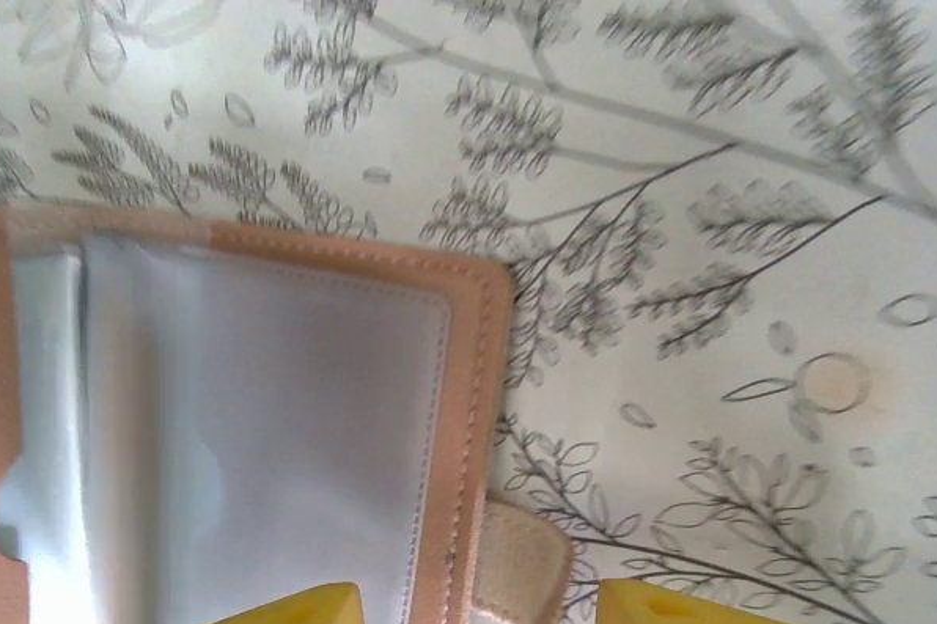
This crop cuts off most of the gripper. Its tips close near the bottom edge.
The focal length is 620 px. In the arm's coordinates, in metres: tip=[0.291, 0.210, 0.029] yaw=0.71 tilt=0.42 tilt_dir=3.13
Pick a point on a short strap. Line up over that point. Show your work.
Short strap: at (527, 596)
Going straight down, the gripper lands at: (510, 561)
Gap right in the image ≈ 0.003 m
Gap up in the image ≈ -0.007 m
Image right, in the arm's axes = (cos(yaw), sin(yaw)) = (cos(0.71), sin(0.71)) = (0.758, 0.652)
Image up, in the arm's axes = (-sin(yaw), cos(yaw)) = (-0.652, 0.758)
Move = gap right × image right + gap up × image up = 0.003 × (0.758, 0.652) + (-0.007) × (-0.652, 0.758) = (0.007, -0.003) m
Goal = tip + move = (0.291, 0.210) + (0.007, -0.003) = (0.298, 0.207) m
Length of the move = √(0.007² + (-0.003)²) = 0.008 m
Lined up already (within 0.02 m)? 0.008 < 0.02, so yes
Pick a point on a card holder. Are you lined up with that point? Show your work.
Card holder: at (464, 470)
Going straight down, the gripper lands at: (510, 561)
Gap right in the image ≈ -0.008 m
Gap up in the image ≈ 0.016 m
Image right, in the arm's axes = (cos(yaw), sin(yaw)) = (cos(0.71), sin(0.71)) = (0.758, 0.652)
Image up, in the arm's axes = (-sin(yaw), cos(yaw)) = (-0.652, 0.758)
Move = gap right × image right + gap up × image up = -0.008 × (0.758, 0.652) + 0.016 × (-0.652, 0.758) = (-0.016, 0.007) m
Goal = tip + move = (0.291, 0.210) + (-0.016, 0.007) = (0.275, 0.217) m
Length of the move = √((-0.016)² + 0.007²) = 0.017 m
Lined up (within 0.02 m)? 0.017 < 0.02, so yes
